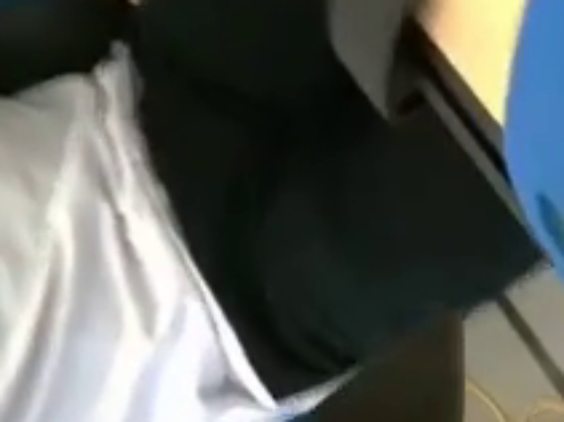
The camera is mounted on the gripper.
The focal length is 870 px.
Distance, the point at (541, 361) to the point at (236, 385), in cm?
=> 136.5 centimeters
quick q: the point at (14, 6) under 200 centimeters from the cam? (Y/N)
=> Y
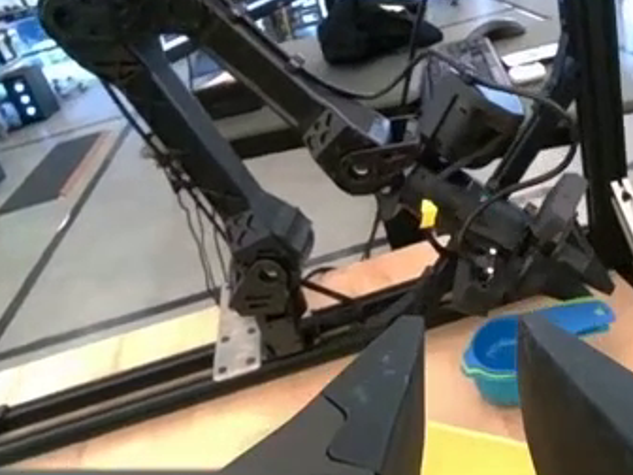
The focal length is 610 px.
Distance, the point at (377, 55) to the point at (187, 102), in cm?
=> 62.1 centimeters
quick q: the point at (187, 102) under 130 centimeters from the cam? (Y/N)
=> Y
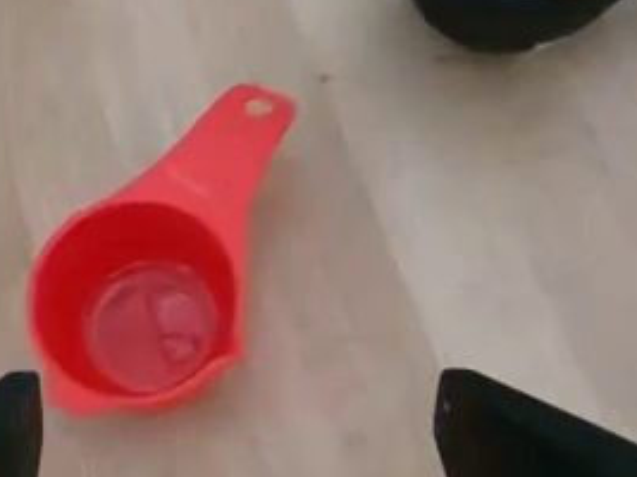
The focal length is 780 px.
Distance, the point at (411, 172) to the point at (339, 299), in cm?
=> 6.2 centimeters
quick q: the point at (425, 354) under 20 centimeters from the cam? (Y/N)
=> N
